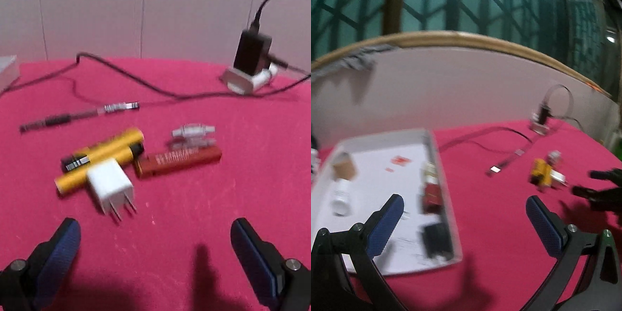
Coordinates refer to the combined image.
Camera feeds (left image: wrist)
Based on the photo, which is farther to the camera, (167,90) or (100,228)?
(167,90)

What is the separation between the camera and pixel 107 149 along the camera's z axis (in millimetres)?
189

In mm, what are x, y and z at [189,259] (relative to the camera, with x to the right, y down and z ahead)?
(24, 73, 140)

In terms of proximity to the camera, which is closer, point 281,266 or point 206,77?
point 281,266

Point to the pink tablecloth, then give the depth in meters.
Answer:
[281,189], 0.185 meters

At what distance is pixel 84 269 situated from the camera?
0.129 m

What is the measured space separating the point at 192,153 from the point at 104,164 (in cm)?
8.0

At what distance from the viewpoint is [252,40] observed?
0.839ft

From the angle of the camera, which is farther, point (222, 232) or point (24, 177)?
point (24, 177)

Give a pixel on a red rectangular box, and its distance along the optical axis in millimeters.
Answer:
(179, 162), 189 millimeters

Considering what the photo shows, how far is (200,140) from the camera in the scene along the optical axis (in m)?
0.198

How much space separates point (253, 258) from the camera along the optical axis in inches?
3.15

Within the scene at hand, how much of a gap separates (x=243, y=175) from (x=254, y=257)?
12.5 cm

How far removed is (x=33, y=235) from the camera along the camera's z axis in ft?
0.466

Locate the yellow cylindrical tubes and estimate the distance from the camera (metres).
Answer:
[100, 158], 0.180 metres

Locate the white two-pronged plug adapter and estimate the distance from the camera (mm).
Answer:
(110, 187), 149 mm

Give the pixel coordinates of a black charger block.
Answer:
[252,51]

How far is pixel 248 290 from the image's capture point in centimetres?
12.1

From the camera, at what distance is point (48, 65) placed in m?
0.361

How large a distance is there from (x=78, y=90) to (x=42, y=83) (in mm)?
78

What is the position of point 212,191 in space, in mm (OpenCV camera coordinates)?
(49, 31, 182)

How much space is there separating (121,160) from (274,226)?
0.465ft
